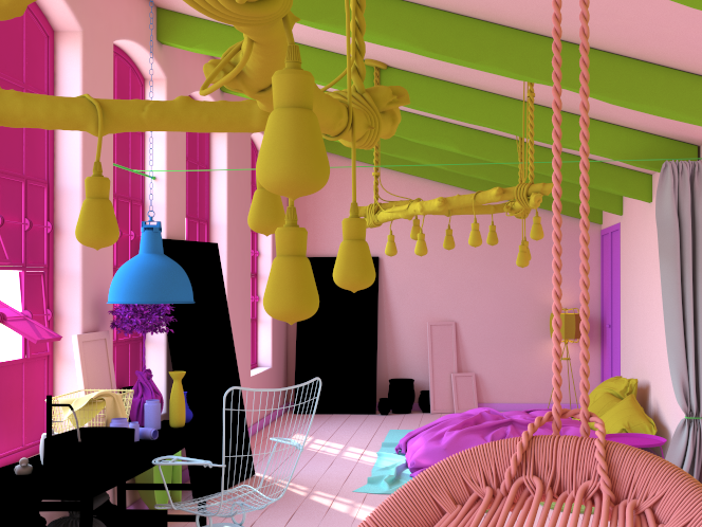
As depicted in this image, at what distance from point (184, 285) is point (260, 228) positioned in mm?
3481

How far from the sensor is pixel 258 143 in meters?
12.4

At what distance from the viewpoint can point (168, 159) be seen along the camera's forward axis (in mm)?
8312

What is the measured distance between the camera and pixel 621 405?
9.09m

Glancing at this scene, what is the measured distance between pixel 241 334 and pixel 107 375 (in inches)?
168

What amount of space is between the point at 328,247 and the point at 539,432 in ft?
18.0

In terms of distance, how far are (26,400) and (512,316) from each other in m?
8.29

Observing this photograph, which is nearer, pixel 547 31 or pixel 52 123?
pixel 52 123

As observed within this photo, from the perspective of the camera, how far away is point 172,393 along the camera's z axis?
21.7 ft

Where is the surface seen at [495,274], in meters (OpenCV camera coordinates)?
(2.06, 0.16, 13.25)

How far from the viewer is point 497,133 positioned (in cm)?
957

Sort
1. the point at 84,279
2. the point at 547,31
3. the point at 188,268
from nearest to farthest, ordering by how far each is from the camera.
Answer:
the point at 547,31
the point at 84,279
the point at 188,268

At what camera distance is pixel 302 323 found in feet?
43.9

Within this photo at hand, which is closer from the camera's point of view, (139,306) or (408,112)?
(139,306)

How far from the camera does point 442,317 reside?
525 inches

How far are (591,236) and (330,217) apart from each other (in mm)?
3741

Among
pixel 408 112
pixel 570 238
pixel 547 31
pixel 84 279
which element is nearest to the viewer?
pixel 547 31

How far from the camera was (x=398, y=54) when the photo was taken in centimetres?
724

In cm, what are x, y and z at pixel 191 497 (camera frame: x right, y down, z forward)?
(-134, 199, 804)

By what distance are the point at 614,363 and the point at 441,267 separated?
2843mm

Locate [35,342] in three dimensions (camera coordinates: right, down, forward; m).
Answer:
(-1.87, 0.47, 5.75)

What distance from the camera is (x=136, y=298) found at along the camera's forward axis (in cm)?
570

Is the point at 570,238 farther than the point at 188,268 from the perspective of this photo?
Yes
